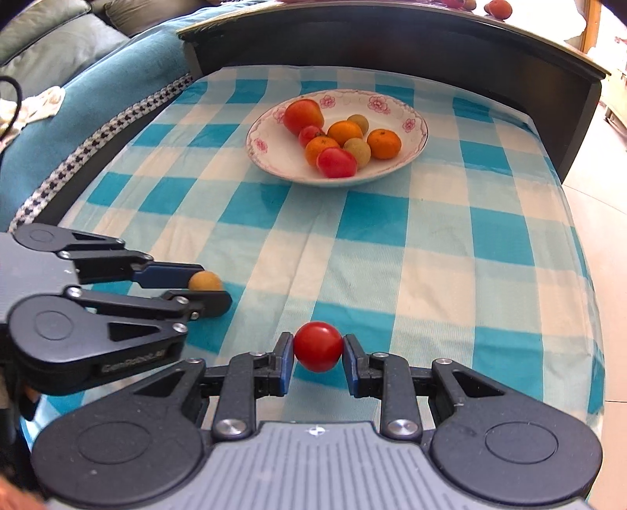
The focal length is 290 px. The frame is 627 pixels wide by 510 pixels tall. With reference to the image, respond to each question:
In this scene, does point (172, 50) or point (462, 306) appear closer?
point (462, 306)

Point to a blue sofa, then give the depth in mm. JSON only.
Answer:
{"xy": [98, 90], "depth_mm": 277}

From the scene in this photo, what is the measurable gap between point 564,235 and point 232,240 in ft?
0.996

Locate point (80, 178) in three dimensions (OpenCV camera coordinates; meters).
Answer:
(-0.326, -0.131, 0.290)

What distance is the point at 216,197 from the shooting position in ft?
0.901

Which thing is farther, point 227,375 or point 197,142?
point 197,142

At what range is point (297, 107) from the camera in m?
0.274

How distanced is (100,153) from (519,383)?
0.532m

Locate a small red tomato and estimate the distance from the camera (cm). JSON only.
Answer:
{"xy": [318, 345], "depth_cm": 13.1}

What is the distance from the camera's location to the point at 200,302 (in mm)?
172

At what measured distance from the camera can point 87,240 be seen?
0.158m

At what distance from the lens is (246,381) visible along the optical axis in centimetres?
7.8

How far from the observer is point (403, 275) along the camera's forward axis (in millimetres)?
204

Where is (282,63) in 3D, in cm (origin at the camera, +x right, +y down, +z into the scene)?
(-5.1, -31.7, 35.9)

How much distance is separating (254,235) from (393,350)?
0.478 ft

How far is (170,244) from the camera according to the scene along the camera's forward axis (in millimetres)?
248

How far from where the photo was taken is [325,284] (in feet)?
0.688

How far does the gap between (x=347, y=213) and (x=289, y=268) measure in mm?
71
